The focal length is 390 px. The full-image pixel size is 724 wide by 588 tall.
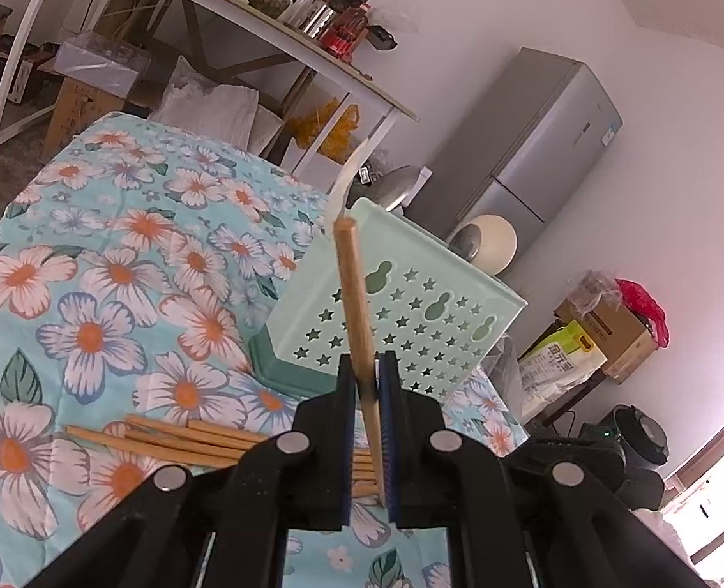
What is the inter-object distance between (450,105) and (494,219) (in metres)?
2.283

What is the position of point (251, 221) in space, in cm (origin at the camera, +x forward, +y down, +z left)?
(39.8, -7.5, 11.7)

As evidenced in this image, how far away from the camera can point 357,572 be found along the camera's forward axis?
7.31 inches

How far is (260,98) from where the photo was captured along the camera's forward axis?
64.34 inches

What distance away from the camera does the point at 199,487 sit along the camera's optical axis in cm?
6.5

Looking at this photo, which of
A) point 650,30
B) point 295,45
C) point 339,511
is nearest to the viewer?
point 339,511

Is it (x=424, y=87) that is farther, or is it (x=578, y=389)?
(x=424, y=87)

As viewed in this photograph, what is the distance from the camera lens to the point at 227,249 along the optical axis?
331mm

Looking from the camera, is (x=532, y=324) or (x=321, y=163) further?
(x=532, y=324)

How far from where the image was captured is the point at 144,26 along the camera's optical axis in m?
1.385

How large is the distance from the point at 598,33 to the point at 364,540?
10.936 feet

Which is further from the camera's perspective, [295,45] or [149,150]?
[295,45]

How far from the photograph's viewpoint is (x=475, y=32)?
1.975 metres

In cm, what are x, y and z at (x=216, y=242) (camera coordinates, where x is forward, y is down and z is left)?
(32.7, -4.4, 12.8)

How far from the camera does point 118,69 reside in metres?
0.849

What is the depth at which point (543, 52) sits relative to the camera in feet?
6.239

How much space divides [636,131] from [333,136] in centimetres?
195.5

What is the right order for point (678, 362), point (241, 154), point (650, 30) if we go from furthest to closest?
point (650, 30) > point (678, 362) > point (241, 154)

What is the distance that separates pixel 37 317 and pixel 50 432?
0.224ft

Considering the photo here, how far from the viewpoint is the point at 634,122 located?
1.955m

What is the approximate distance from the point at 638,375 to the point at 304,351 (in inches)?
79.05

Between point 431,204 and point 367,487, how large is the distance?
2.204 metres

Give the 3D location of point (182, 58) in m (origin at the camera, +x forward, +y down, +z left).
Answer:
(1.227, -0.918, 0.712)
